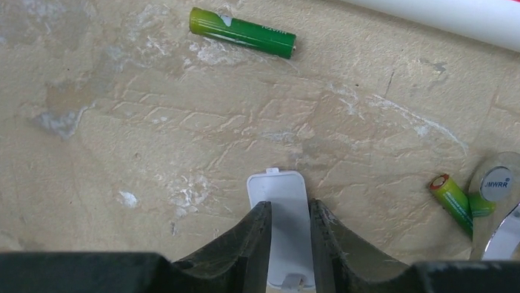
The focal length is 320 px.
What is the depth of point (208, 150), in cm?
14.8
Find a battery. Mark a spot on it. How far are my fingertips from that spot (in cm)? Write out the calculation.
Where the fingertips would meet: pixel (288, 209), depth ≈ 14.8 cm
Battery: pixel (213, 25), depth ≈ 12.6 cm
Forward = object depth - fingertip depth = 12.6 - 14.8 = -2.2 cm
Right of the fingertips ≈ -2.9 cm
Down from the fingertips ≈ -7.6 cm
Distance = sqrt(forward^2 + right^2 + down^2) = sqrt((-2.2)^2 + (-2.9)^2 + (-7.6)^2) = 8.4 cm
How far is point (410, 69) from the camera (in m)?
0.137
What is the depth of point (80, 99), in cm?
14.5
